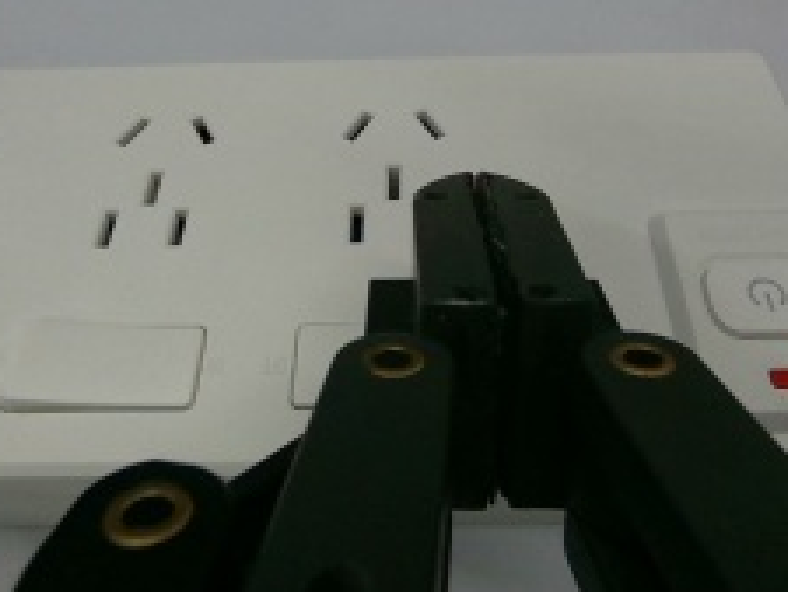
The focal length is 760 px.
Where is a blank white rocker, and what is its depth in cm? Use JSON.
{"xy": [99, 366], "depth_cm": 11.6}
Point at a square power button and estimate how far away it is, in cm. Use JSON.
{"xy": [768, 296], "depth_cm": 11.8}
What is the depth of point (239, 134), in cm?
14.7
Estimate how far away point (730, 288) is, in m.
0.119
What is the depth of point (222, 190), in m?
0.138
